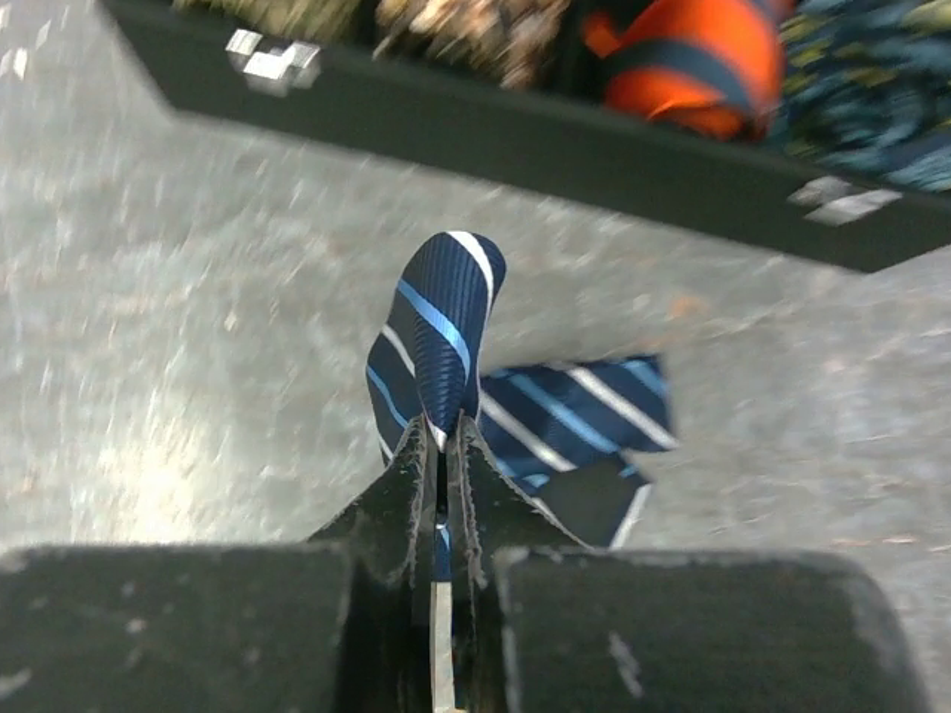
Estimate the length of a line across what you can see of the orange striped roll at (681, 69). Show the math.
True span ~ 6.6 cm
Edges: (605, 69), (782, 69)
Span in the image = 782 - 605 = 177 px
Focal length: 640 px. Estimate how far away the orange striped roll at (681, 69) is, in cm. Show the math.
Depth = focal length * true span / span in the image = 640 * 6.6 / 177 = 23.9 cm
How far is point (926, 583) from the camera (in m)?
0.30
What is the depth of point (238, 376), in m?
0.28
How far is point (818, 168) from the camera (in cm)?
23.9
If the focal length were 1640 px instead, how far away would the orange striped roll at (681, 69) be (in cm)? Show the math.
Depth = focal length * true span / span in the image = 1640 * 6.6 / 177 = 61.2 cm
